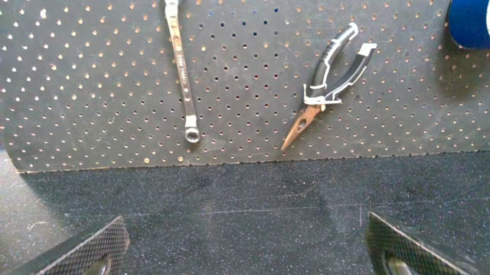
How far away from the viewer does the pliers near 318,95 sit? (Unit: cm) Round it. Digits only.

30

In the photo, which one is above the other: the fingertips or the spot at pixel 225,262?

the fingertips

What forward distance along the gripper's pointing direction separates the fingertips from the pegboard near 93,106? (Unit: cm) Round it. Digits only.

24

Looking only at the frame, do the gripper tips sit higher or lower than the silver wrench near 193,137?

lower

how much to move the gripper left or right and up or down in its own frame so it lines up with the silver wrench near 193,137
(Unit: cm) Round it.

left by 8, down by 8

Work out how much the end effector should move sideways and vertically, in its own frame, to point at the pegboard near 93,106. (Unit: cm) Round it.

left by 22, down by 4

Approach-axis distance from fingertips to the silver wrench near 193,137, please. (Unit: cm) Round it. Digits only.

24

